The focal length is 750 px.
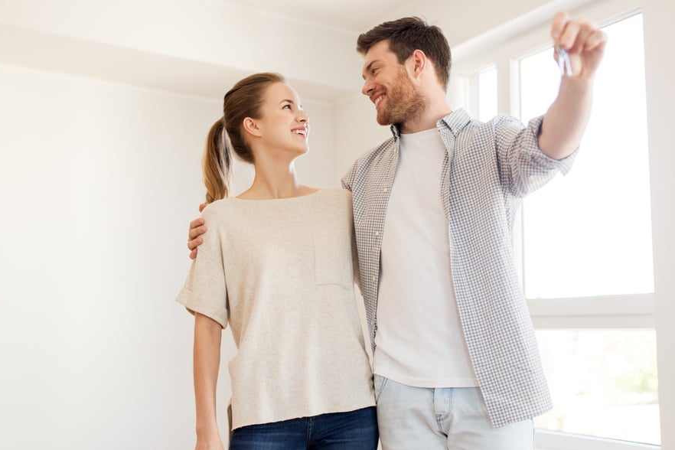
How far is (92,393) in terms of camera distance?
11.6 feet

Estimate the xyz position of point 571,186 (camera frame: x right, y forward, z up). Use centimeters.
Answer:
(93, 297, 15)

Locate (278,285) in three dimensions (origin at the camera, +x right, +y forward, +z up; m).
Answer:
(-0.12, 1.54, -0.13)

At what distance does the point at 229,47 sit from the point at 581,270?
194 cm

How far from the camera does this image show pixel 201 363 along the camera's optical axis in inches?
61.4

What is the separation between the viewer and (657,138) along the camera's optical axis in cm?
239

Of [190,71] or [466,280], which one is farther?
[190,71]

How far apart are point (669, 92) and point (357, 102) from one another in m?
1.98

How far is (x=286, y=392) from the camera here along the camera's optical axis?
4.83 feet

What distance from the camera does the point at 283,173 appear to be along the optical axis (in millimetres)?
1744

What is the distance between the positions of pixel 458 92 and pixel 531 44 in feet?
1.54

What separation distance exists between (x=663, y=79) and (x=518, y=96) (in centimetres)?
89

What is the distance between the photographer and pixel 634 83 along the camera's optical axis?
2728 millimetres

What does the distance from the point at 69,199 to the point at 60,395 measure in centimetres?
93

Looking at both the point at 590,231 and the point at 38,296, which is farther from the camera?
the point at 38,296

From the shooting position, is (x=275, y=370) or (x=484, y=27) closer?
(x=275, y=370)

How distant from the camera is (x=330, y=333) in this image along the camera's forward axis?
1.52 metres

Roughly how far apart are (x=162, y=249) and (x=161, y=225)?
0.12 meters

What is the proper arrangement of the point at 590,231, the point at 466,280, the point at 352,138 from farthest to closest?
1. the point at 352,138
2. the point at 590,231
3. the point at 466,280

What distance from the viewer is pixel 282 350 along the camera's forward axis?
1.50 metres

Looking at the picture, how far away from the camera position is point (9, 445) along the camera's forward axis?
11.0ft

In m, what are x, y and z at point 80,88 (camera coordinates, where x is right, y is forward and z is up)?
(-1.27, 3.70, 0.67)

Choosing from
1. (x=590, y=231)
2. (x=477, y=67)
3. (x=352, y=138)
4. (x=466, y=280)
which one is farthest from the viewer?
(x=352, y=138)
